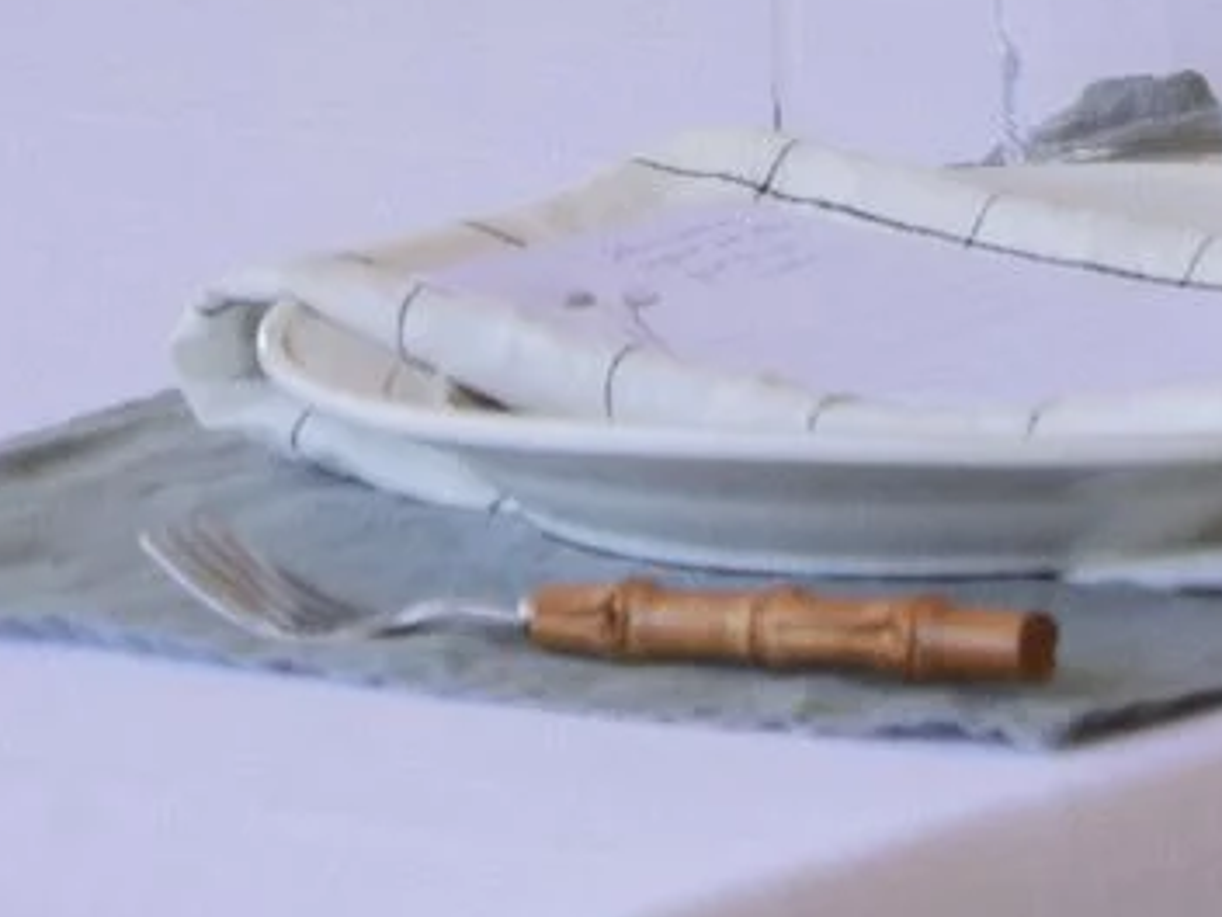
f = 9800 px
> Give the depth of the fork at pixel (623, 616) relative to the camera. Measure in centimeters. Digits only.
193.0
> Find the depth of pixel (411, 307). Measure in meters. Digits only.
2.043
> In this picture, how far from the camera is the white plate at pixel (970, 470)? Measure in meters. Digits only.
1.947
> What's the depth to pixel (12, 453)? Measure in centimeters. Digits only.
207.3
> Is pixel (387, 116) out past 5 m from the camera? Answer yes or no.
no
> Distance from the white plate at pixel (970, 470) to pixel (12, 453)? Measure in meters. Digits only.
0.239
